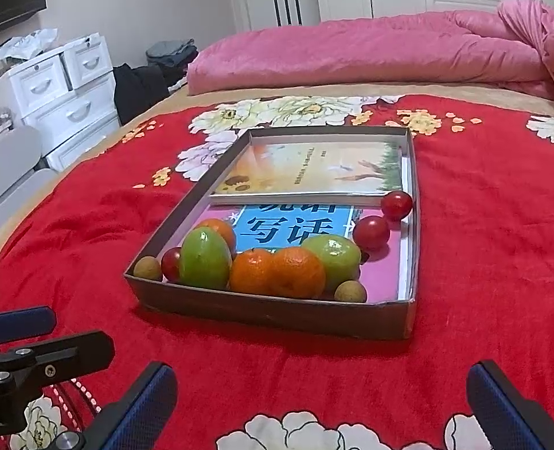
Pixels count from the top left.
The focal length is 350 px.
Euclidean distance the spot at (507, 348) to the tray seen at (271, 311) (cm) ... 15.9
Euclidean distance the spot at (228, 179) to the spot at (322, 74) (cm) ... 48.3
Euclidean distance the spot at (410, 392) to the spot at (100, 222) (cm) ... 41.1
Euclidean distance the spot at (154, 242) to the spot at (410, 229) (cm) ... 22.8
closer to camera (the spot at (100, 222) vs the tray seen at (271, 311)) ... tray seen at (271, 311)
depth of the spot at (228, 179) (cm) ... 41.6
